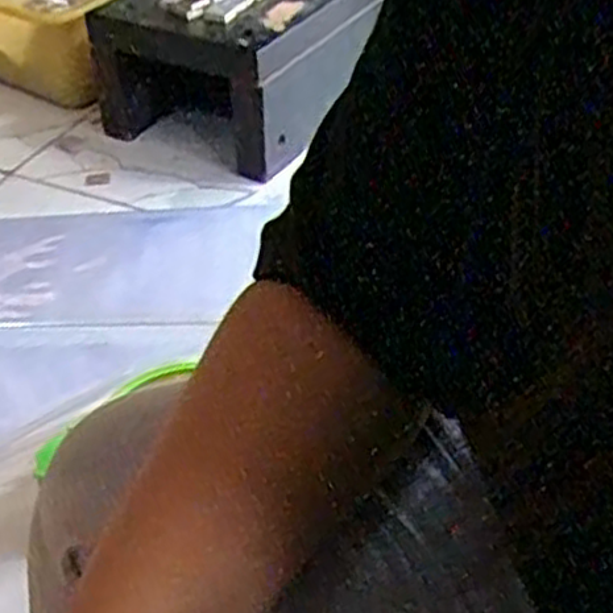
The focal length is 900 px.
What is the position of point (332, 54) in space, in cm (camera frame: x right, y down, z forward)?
(2.7, -26.0, 94.5)

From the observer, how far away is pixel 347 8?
0.954m

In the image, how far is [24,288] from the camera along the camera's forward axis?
75.4 centimetres

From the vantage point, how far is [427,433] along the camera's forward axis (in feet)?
1.221

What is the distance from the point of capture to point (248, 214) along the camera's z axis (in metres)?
0.839

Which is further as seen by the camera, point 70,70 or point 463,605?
point 70,70

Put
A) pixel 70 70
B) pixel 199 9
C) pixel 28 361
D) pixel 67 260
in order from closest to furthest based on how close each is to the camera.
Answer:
pixel 28 361 < pixel 67 260 < pixel 199 9 < pixel 70 70

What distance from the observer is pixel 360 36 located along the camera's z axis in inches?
38.65

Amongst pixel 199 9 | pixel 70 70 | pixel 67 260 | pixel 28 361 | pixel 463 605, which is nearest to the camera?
pixel 463 605

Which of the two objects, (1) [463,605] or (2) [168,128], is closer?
(1) [463,605]

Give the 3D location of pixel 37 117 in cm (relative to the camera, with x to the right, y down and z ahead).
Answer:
(-30.2, -21.1, 101.3)

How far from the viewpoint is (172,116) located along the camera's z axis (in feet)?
3.063

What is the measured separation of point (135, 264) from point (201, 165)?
0.163 metres

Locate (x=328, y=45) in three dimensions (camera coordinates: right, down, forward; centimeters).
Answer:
(2.3, -26.8, 93.9)

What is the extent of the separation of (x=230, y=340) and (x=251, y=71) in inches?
21.16

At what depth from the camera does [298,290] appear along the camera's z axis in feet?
1.188

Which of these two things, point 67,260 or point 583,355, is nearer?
point 583,355

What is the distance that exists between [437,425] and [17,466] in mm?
347

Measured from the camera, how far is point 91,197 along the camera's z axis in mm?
870

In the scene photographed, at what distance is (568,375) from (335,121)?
143 millimetres

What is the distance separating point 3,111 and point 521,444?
33.16 inches

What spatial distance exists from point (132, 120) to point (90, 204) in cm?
14.8

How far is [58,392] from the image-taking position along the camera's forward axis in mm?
661
